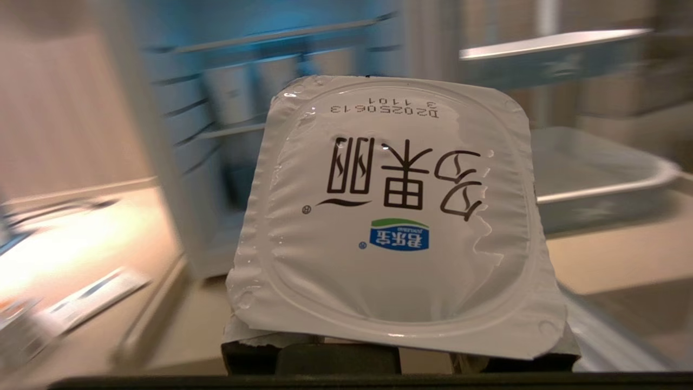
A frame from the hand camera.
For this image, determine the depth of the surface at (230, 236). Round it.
roughly 54 centimeters
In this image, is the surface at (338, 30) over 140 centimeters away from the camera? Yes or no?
no
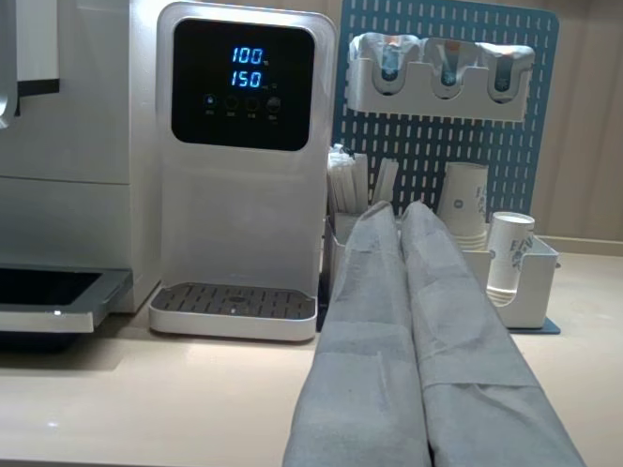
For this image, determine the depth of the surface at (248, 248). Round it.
roughly 76 centimeters
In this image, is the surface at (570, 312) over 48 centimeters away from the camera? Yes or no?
yes
